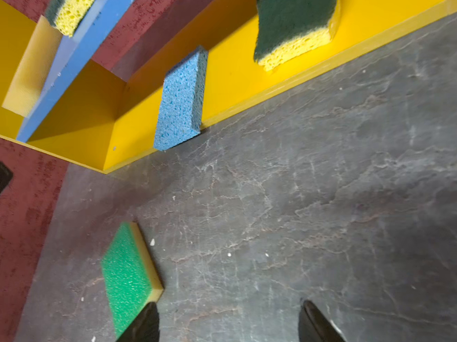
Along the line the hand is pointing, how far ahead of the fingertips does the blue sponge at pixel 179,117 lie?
0.226 m.
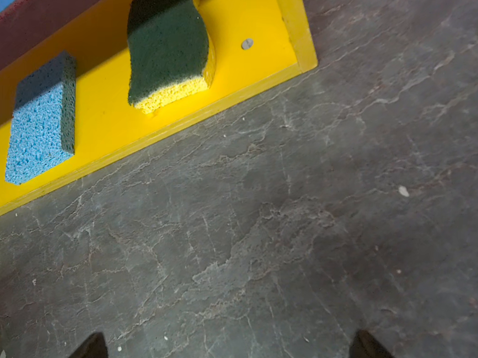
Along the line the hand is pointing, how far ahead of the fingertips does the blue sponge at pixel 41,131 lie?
0.217 m.
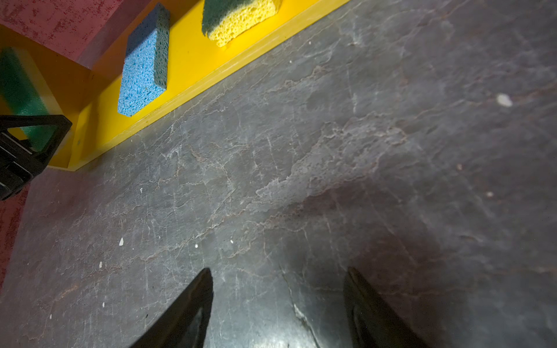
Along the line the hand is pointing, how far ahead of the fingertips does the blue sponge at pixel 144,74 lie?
0.179 m.
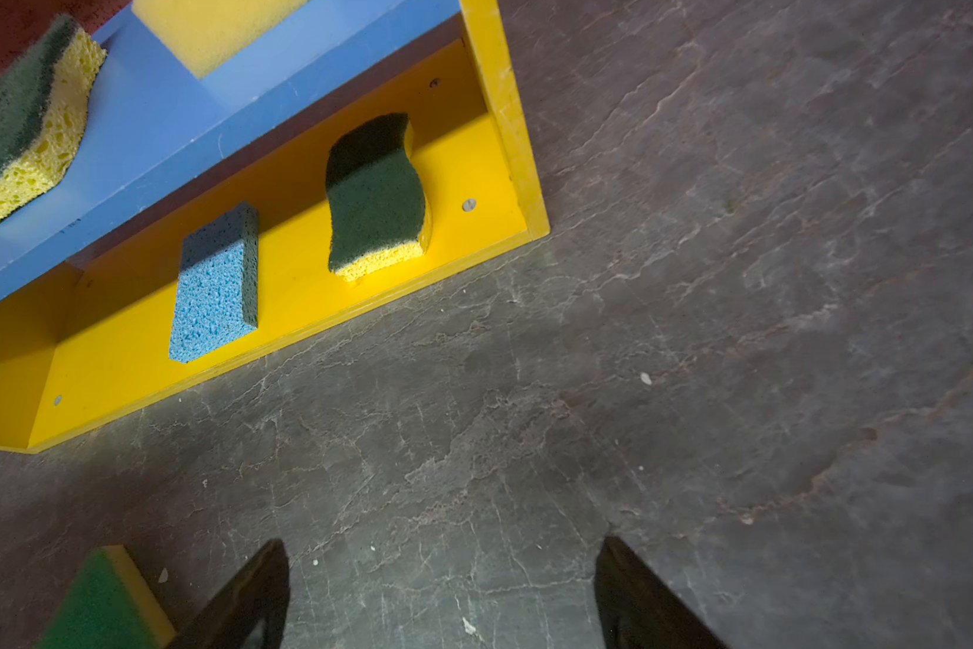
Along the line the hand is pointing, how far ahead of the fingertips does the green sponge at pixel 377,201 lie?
0.207 m.
